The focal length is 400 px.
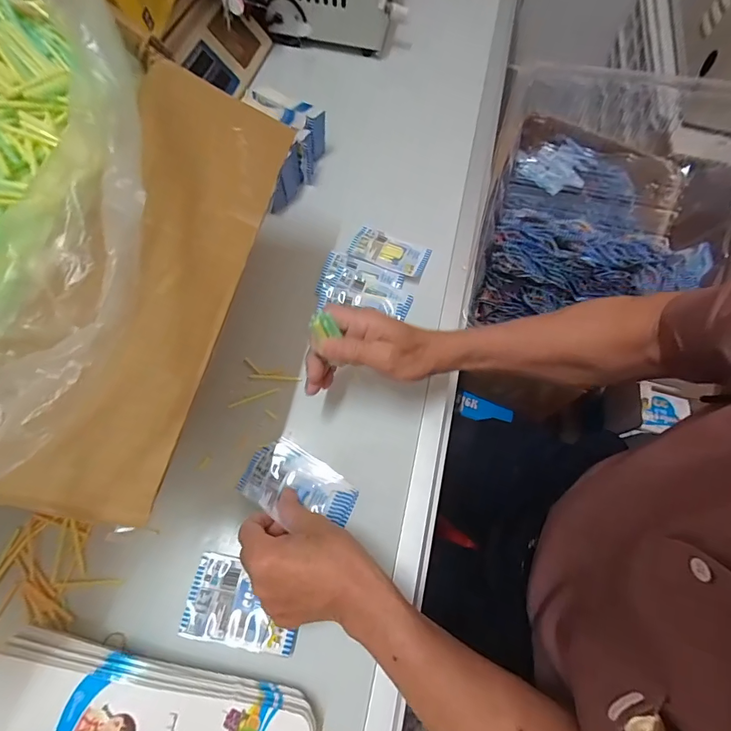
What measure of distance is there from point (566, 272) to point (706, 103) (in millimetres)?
347

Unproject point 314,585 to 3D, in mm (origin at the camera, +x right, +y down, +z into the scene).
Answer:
(-40, 171, 308)

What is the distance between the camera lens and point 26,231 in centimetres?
23.9

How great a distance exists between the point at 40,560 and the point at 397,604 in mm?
348

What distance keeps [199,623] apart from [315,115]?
0.62 m

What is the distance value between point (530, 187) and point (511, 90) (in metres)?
0.16

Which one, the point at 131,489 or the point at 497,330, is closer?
the point at 131,489

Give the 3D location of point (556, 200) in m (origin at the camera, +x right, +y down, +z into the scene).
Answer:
(0.342, -0.296, 0.709)

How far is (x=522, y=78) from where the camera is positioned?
0.65m

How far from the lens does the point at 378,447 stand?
0.45 m

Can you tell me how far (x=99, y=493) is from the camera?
0.789 ft

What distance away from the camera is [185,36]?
23.46 inches

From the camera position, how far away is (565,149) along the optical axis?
721mm

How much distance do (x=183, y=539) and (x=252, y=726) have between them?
0.17m

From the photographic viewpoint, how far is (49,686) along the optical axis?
30.9 cm

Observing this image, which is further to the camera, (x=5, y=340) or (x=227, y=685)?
(x=227, y=685)

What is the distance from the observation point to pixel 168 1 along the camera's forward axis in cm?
52.2

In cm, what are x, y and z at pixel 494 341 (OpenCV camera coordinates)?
(12.6, -2.3, 38.5)

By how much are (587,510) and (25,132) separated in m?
0.49

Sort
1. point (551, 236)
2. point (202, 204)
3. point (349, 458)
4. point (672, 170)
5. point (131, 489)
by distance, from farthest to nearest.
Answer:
1. point (672, 170)
2. point (551, 236)
3. point (349, 458)
4. point (202, 204)
5. point (131, 489)

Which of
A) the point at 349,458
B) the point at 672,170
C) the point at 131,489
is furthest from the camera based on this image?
the point at 672,170

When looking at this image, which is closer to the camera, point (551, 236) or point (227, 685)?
point (227, 685)

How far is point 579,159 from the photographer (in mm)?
716
